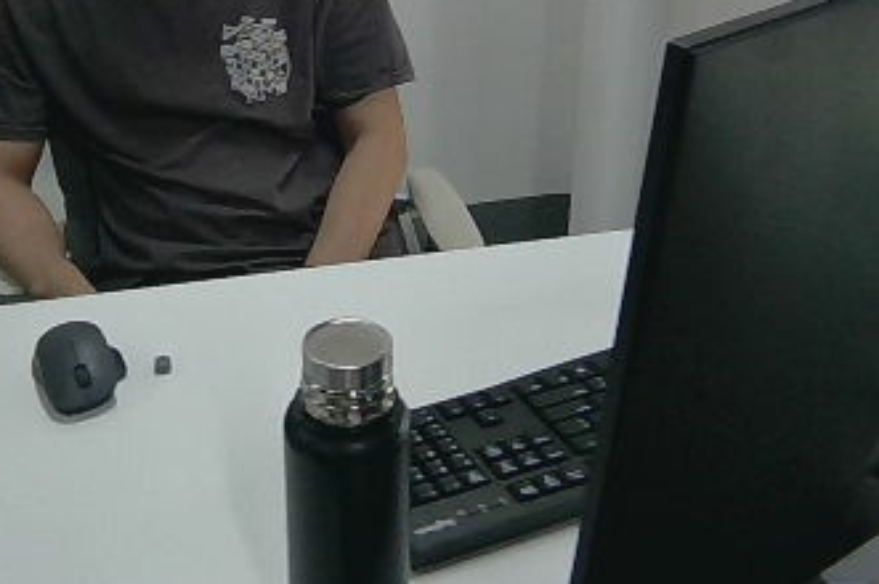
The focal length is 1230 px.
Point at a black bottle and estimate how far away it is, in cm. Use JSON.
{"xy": [346, 423], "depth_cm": 64.6}
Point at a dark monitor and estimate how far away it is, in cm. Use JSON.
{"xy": [877, 147], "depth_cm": 47.2}
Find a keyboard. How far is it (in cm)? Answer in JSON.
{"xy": [497, 476], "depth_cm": 85.8}
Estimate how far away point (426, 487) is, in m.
0.85
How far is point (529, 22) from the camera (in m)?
2.45
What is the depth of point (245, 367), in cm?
101.8
